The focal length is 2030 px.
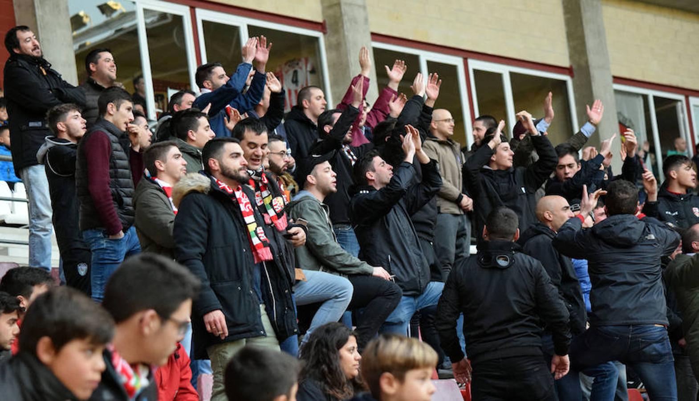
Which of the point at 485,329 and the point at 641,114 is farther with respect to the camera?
the point at 641,114

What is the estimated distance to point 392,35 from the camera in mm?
30344

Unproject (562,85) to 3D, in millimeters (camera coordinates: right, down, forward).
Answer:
(3767, -2023, 35750)

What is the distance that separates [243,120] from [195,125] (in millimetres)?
904

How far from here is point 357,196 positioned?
16.6 metres

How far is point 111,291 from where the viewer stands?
7.05 meters

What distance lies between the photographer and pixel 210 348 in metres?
12.0

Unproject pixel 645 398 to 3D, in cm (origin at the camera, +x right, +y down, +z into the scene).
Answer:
(290, 194, 1984)

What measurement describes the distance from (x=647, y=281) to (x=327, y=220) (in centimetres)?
266

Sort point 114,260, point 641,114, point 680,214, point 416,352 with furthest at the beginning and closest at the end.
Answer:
point 641,114 > point 680,214 > point 114,260 > point 416,352

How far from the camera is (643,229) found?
14937 millimetres

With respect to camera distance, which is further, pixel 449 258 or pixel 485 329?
pixel 449 258

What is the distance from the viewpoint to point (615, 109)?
36.1 metres

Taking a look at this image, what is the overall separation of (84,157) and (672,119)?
86.6 feet

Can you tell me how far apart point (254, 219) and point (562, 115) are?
2344cm

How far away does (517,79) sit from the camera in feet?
112

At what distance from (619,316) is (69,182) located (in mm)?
4170

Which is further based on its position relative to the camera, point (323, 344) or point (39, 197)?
point (39, 197)

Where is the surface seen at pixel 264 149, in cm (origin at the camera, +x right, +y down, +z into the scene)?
(-62, -37, 1466)

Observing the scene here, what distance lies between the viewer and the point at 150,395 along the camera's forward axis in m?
7.38

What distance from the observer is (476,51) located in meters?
32.7

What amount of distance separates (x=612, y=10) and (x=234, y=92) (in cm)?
2103

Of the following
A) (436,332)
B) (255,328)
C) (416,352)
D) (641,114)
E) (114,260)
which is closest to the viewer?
(416,352)
